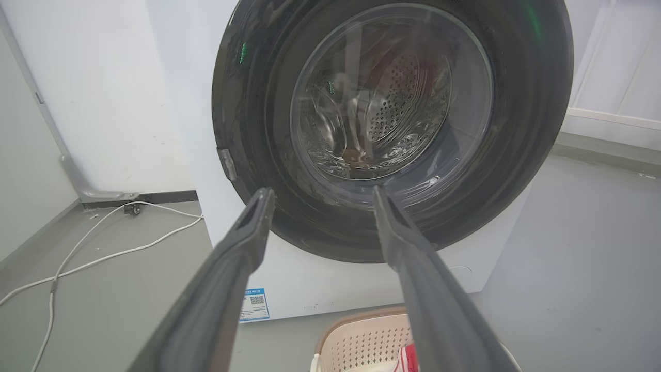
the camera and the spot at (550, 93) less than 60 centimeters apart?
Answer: yes
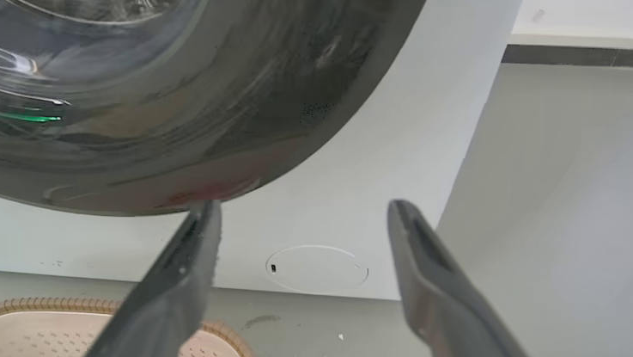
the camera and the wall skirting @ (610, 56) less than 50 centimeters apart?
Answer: no
